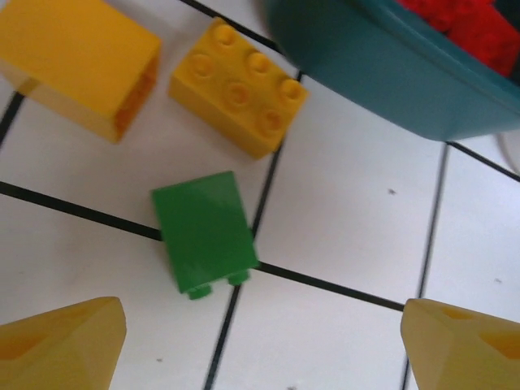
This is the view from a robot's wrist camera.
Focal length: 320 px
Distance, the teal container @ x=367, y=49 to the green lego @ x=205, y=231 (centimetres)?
I get 8.8 cm.
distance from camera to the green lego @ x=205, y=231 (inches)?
About 4.6 in from the camera.
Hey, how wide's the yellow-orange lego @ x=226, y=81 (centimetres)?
4.6 cm
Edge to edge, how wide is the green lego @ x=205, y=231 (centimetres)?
Roughly 3.0 cm.
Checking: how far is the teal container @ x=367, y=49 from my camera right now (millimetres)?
I'd say 115 mm.
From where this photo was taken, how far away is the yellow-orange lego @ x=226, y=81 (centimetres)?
Its depth is about 12.1 cm.
